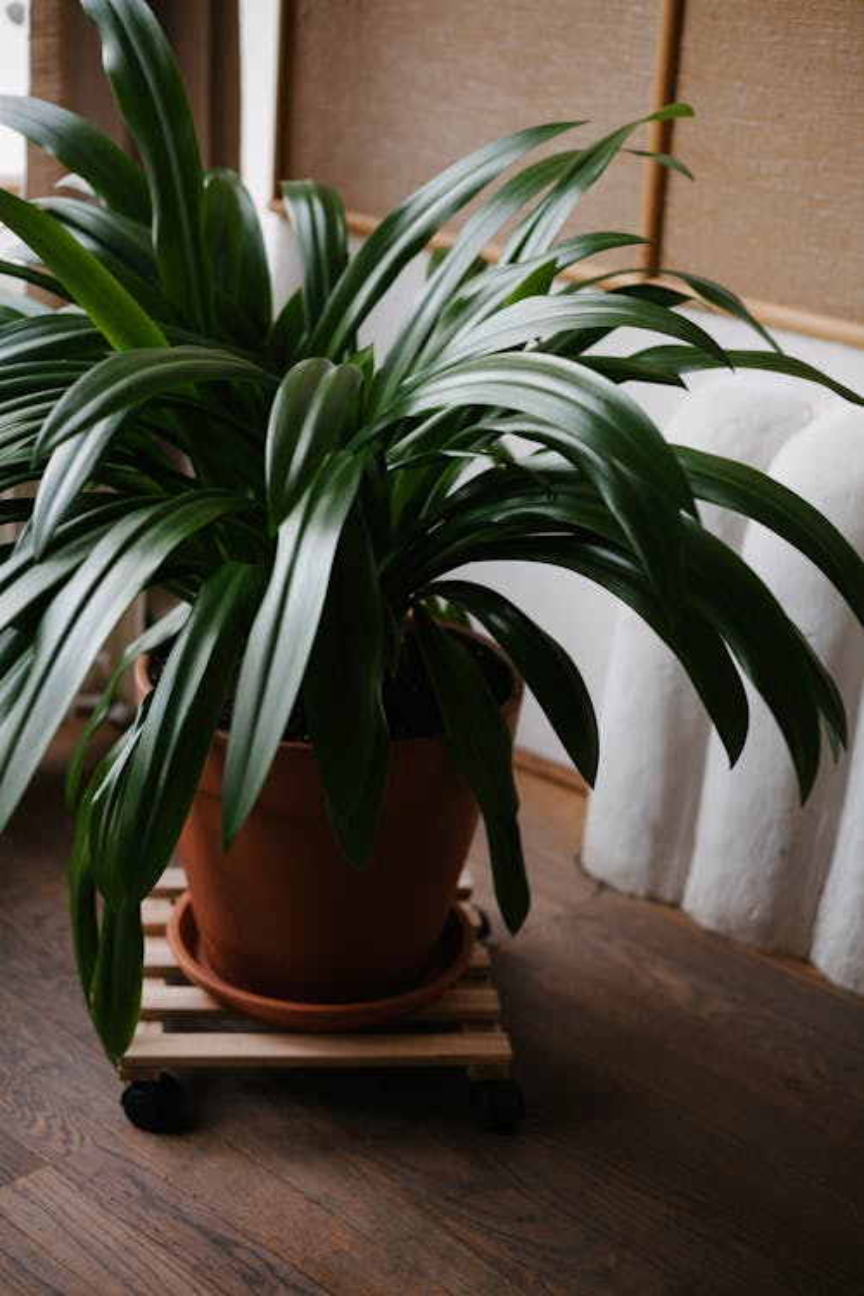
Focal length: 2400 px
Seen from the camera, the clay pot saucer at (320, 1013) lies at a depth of 72.6 inches.
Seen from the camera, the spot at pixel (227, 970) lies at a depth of 74.7 inches.
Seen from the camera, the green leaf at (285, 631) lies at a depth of 59.6 inches.
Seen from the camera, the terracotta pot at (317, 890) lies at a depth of 70.9 inches.
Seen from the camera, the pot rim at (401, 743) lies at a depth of 68.7 inches.
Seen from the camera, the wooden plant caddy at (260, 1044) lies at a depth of 72.5 inches.
